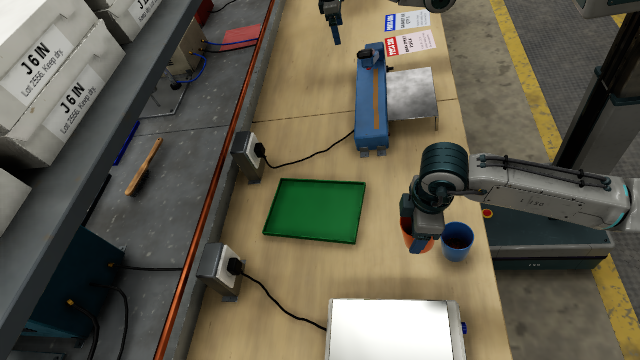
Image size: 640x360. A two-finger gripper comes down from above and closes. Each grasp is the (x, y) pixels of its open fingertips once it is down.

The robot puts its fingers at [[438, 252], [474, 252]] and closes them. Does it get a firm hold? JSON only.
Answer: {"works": true}

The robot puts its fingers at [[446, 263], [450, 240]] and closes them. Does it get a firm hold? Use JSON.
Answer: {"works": true}

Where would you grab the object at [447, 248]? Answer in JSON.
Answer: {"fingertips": [[436, 250], [474, 255]]}

